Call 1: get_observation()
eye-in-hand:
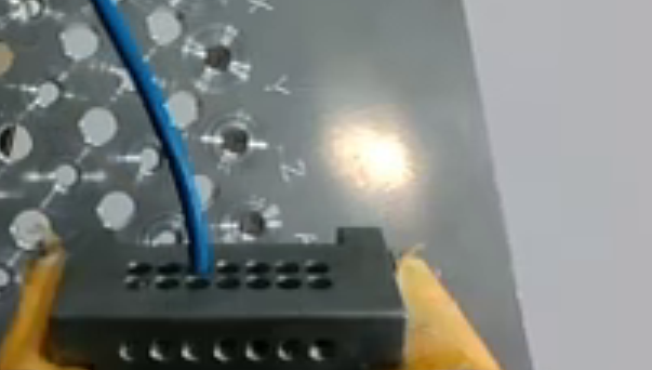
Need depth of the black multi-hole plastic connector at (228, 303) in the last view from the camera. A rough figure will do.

0.11 m.

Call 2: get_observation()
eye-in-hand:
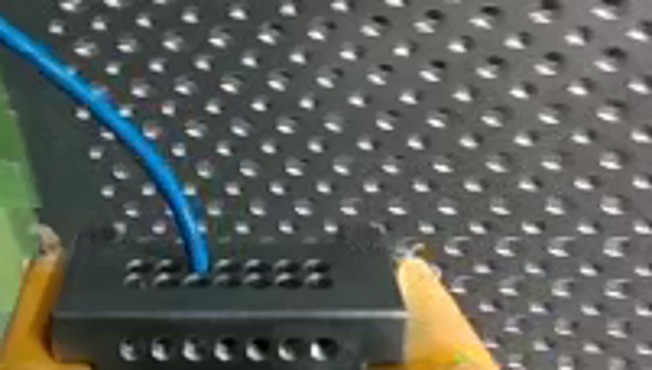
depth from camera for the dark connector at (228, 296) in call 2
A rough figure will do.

0.12 m.

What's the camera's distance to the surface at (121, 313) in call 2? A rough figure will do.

0.11 m.

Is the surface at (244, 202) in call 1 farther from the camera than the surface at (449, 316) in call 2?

Yes.

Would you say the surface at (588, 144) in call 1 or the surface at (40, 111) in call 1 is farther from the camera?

The surface at (588, 144) in call 1.

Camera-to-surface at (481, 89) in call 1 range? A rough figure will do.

0.25 m.

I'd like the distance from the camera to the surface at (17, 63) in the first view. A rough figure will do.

0.21 m.

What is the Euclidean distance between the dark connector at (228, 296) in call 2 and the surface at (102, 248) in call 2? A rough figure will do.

0.02 m.

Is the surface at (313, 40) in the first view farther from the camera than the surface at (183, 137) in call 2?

No.

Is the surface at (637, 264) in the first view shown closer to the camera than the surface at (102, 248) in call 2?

No.

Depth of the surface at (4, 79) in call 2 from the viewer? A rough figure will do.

0.41 m.

